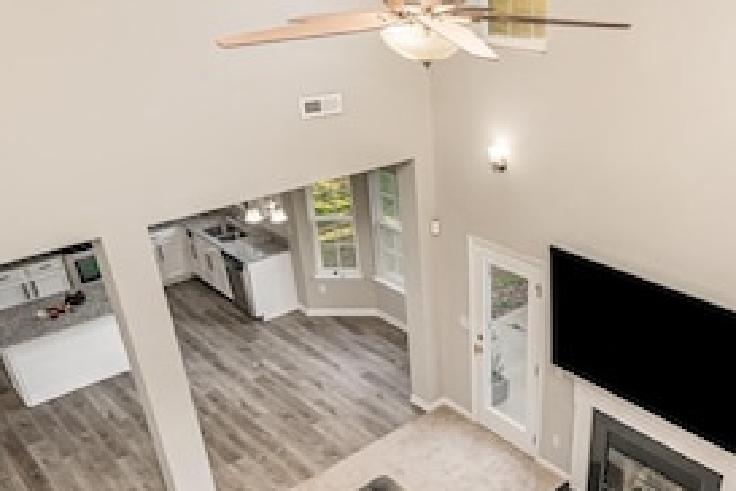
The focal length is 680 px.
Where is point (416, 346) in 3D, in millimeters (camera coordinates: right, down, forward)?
(597, 1149, 7548)

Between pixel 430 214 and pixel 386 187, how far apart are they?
2663mm

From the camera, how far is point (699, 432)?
15.0 feet

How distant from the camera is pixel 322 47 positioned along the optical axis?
5.86 metres

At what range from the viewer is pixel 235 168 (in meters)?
5.69

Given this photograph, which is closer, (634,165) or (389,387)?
(634,165)

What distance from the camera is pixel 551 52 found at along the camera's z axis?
16.9ft

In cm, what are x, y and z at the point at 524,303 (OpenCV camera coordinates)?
(159, 59, 660)

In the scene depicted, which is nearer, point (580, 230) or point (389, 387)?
point (580, 230)

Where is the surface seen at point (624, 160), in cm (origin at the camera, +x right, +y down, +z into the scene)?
(189, -61, 480)

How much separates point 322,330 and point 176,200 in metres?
4.84

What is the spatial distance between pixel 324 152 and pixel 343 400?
3.42 metres

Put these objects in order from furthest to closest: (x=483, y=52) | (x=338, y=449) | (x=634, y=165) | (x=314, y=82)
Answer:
(x=338, y=449) → (x=314, y=82) → (x=634, y=165) → (x=483, y=52)

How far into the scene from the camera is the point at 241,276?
10526 mm

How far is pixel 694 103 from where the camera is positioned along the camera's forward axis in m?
4.26

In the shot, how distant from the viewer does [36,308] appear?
9.98 metres

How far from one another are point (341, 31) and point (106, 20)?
2.86 metres

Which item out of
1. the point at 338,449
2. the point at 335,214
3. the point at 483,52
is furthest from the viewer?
the point at 335,214

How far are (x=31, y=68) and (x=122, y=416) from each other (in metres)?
5.00

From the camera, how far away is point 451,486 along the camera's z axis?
639cm

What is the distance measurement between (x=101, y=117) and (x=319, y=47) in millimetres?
1747

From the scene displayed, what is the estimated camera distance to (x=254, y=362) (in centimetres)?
937

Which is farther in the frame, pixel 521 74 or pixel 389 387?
pixel 389 387
